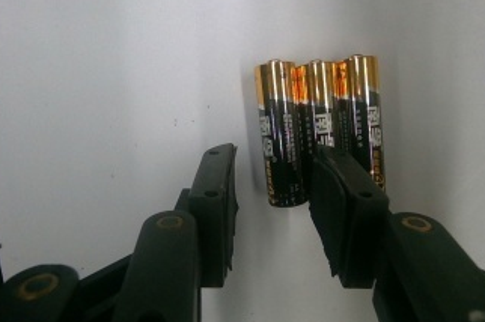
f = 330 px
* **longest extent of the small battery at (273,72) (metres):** 0.05
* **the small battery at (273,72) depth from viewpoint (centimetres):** 11
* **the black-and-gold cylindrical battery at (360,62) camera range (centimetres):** 11
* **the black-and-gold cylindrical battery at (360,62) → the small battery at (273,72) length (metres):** 0.03
